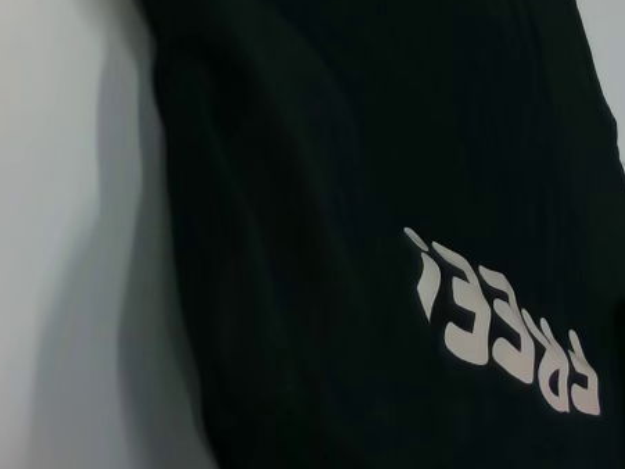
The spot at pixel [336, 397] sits 25 centimeters from the camera.
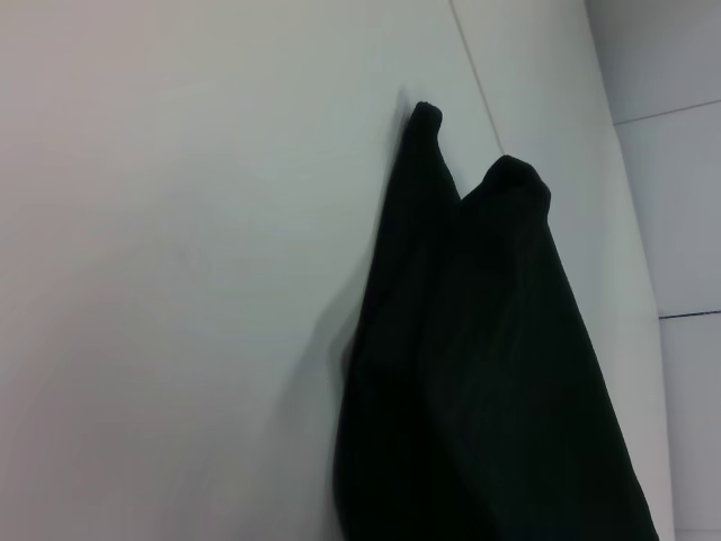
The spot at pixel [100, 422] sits 12 centimeters from the camera.
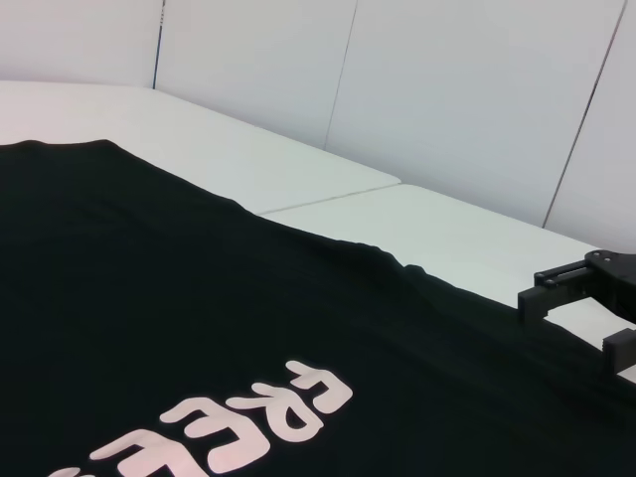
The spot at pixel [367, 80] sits 94 centimeters from the camera.
